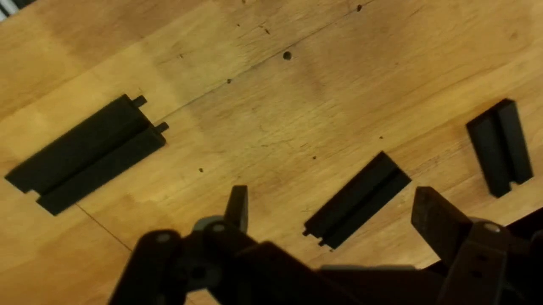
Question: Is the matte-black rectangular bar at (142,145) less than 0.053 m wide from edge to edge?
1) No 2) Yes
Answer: 2

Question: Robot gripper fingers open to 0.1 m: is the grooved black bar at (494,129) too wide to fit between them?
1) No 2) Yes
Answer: 1

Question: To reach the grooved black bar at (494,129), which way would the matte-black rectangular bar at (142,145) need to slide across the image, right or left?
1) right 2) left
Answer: 1

